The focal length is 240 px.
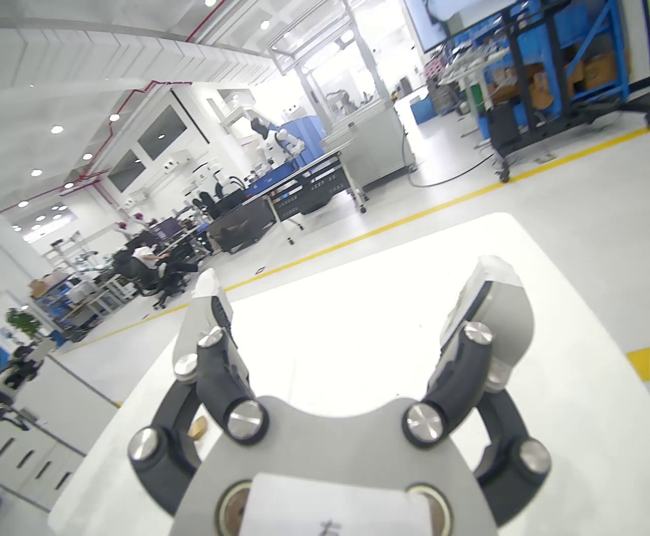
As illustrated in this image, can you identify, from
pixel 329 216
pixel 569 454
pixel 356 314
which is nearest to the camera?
pixel 569 454

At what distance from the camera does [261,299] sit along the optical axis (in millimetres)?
692

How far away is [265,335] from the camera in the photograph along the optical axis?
1.763 ft

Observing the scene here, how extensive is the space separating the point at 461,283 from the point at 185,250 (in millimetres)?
4549

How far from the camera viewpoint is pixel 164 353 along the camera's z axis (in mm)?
742

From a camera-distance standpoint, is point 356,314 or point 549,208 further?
point 549,208

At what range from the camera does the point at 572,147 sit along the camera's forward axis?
1546 mm

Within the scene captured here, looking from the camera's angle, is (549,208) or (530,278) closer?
(530,278)

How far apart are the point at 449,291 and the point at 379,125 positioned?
9.255 ft

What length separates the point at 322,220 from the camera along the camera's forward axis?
10.403 ft

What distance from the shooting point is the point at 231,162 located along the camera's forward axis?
5319mm

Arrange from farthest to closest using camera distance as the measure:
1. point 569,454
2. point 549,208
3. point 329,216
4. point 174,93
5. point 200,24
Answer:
point 174,93
point 200,24
point 329,216
point 549,208
point 569,454

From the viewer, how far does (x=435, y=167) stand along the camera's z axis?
2.584 m

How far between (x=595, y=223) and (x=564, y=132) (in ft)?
4.053

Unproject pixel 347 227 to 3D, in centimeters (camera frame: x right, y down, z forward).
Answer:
(21.1, -24.4, 253.6)

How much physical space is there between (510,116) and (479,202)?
2.342ft

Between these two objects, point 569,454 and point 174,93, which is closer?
point 569,454

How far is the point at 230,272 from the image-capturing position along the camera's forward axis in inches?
138.36

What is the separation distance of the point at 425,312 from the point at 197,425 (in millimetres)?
434

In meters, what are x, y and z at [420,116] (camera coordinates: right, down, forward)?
(1.886, -2.695, 4.864)

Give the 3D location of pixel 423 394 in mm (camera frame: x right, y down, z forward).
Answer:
(112, 167, 274)

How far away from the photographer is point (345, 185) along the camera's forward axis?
2672 millimetres

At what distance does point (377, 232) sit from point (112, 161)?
21.711ft
